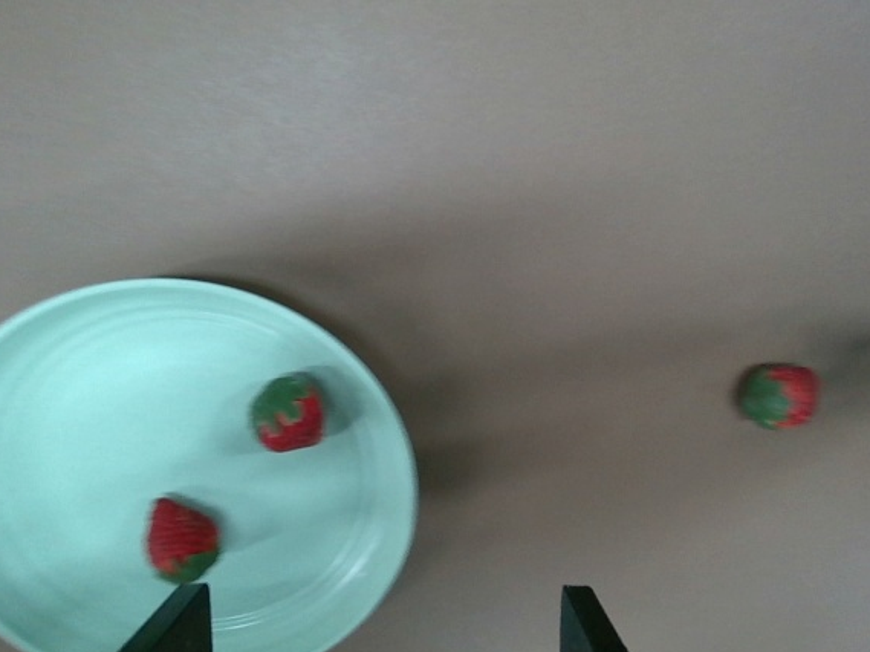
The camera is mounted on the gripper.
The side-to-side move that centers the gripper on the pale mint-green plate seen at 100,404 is 13 cm left.
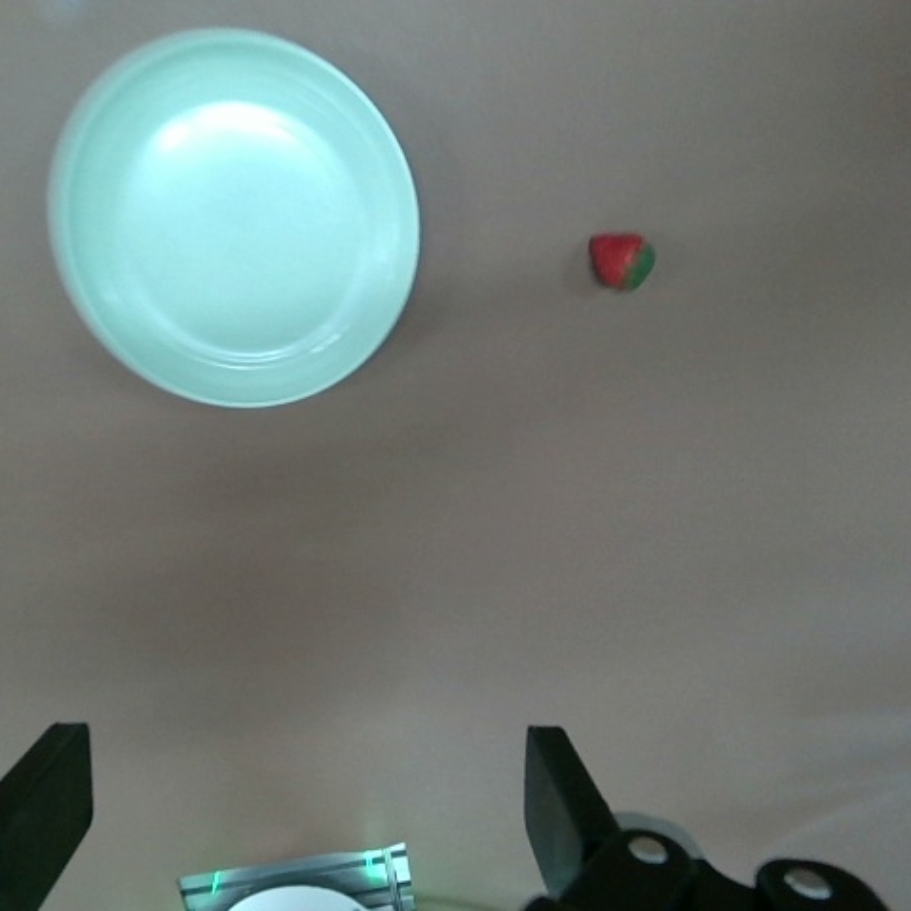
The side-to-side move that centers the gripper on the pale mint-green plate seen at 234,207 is 6 cm left.
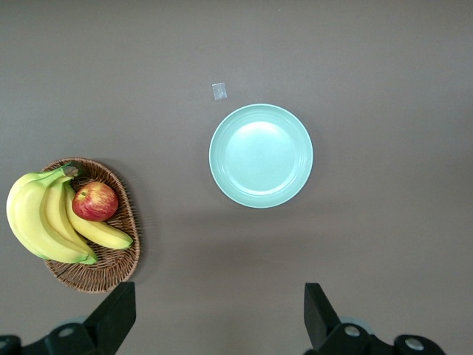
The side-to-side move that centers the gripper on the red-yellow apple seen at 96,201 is 25 cm left.
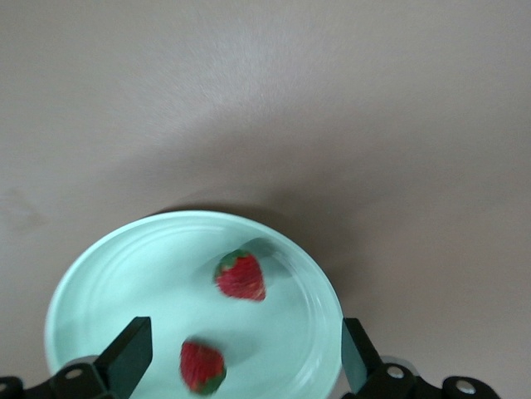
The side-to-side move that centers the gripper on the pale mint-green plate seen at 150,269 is 7 cm left.
